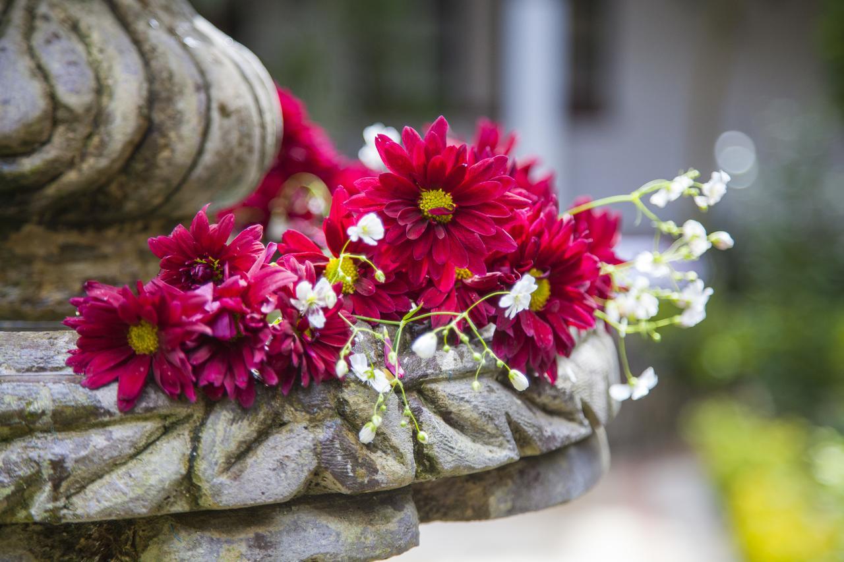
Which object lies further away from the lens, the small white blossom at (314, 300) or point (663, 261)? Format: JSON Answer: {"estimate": "point (663, 261)"}
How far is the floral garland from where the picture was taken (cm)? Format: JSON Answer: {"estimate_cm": 46.4}
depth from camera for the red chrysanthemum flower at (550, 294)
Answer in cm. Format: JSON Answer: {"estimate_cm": 47.5}
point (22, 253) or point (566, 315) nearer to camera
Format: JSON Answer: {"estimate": "point (566, 315)"}
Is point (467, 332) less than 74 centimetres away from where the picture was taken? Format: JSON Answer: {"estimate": true}
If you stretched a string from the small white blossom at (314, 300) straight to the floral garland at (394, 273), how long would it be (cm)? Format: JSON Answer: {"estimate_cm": 4.5}
